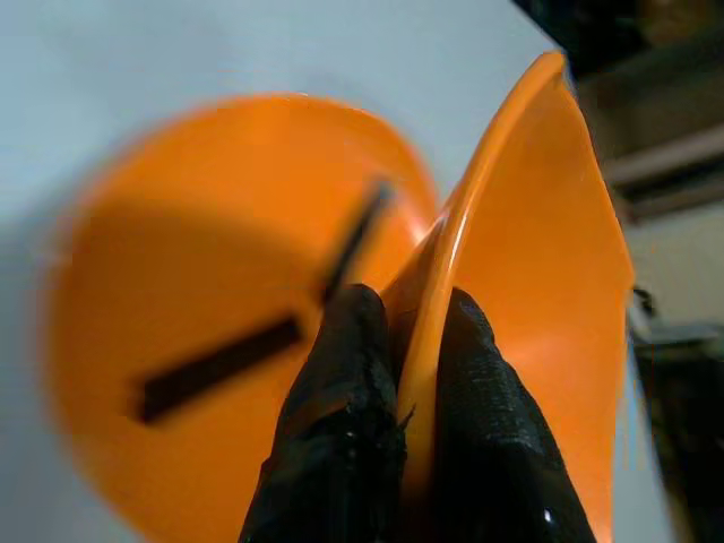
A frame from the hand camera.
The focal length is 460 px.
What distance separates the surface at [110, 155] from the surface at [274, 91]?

8.8 cm.

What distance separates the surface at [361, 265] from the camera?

22.6 cm.

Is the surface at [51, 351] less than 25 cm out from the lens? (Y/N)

Y.

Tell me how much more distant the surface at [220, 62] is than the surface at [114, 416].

6.4 cm.

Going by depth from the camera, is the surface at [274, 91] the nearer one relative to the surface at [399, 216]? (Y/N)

Y.

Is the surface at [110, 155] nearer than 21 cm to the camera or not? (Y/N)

Y.

